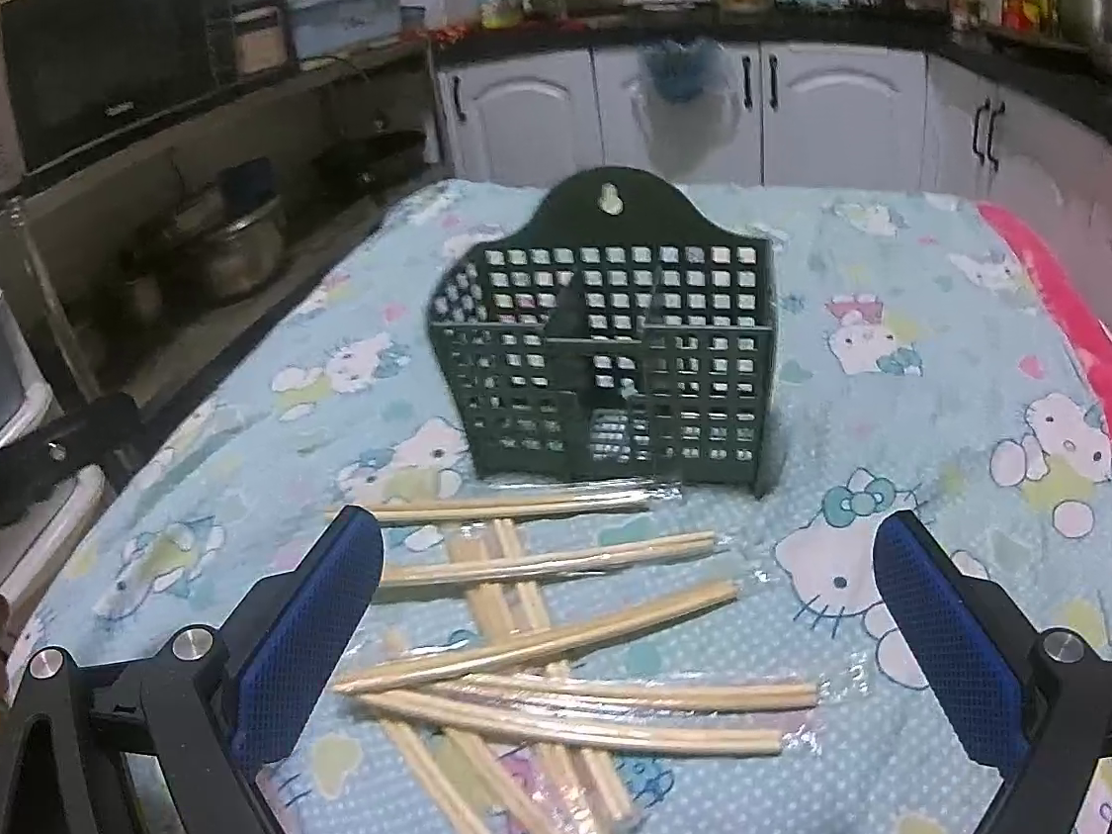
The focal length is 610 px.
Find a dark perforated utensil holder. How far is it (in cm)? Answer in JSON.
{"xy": [586, 388], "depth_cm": 31.8}
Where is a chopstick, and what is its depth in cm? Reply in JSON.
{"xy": [498, 722], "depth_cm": 21.4}
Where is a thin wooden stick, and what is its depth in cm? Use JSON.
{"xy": [532, 647], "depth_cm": 24.3}
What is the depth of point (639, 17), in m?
1.527
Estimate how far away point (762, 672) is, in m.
0.238
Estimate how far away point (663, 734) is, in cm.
20.9
